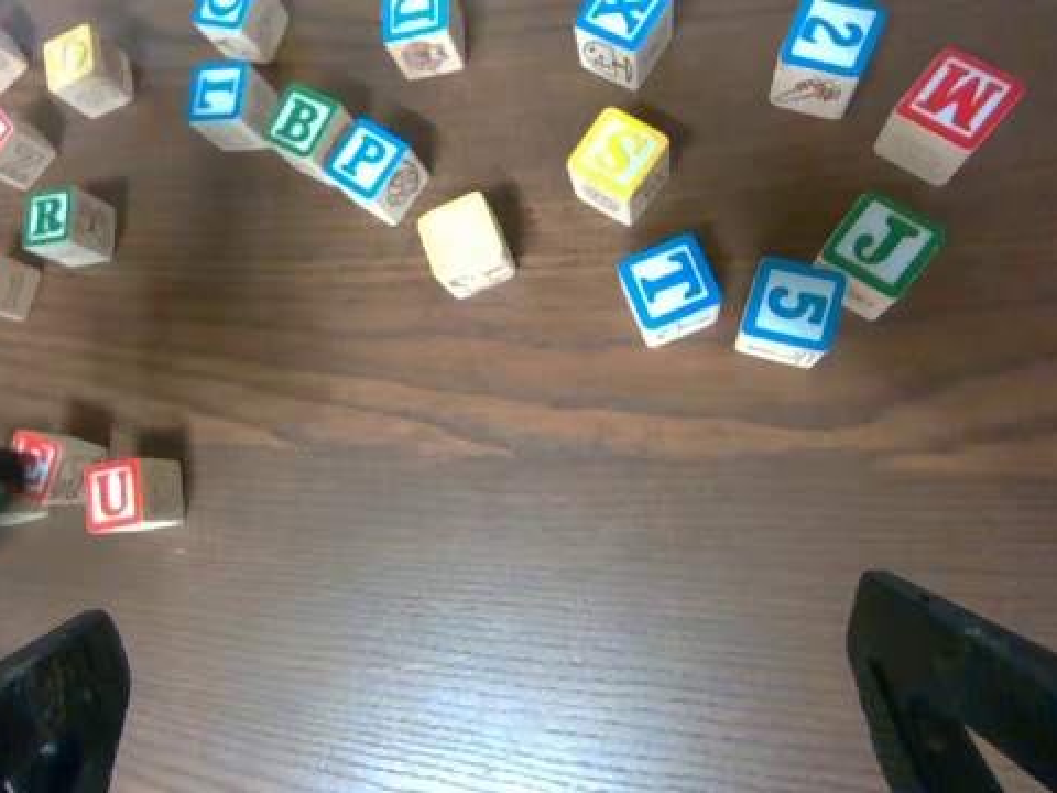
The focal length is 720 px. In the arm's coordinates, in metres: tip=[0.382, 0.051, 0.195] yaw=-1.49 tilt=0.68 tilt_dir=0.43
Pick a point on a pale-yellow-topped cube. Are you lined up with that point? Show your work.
Pale-yellow-topped cube: pixel (459, 230)
Where the gripper would land if lowered straight down: (601, 582)
Offset right in the picture ≈ -0.050 m
Offset up in the picture ≈ 0.140 m
Picture right, in the arm's axes = (cos(yaw), sin(yaw)) = (cos(-1.49), sin(-1.49)) = (0.081, -0.997)
Picture up, in the arm's axes = (-sin(yaw), cos(yaw)) = (0.997, 0.081)
Move = offset right × picture right + offset up × picture up = -0.050 × (0.081, -0.997) + 0.140 × (0.997, 0.081) = (0.136, 0.061) m
Goal = tip + move = (0.382, 0.051) + (0.136, 0.061) = (0.518, 0.112) m
Length of the move = √(0.136² + 0.061²) = 0.149 m
Lined up (within 0.02 m)? 0.149 ≥ 0.02, so no
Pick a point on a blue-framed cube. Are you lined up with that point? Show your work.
Blue-framed cube: pixel (670, 283)
Where the gripper would land if lowered straight down: (601, 582)
Offset right in the picture ≈ 0.032 m
Offset up in the picture ≈ 0.110 m
Picture right, in the arm's axes = (cos(yaw), sin(yaw)) = (cos(-1.49), sin(-1.49)) = (0.081, -0.997)
Picture up, in the arm's axes = (-sin(yaw), cos(yaw)) = (0.997, 0.081)
Move = offset right × picture right + offset up × picture up = 0.032 × (0.081, -0.997) + 0.110 × (0.997, 0.081) = (0.112, -0.023) m
Goal = tip + move = (0.382, 0.051) + (0.112, -0.023) = (0.494, 0.028) m
Length of the move = √(0.112² + (-0.023)²) = 0.114 m
Lined up (within 0.02 m)? 0.114 ≥ 0.02, so no
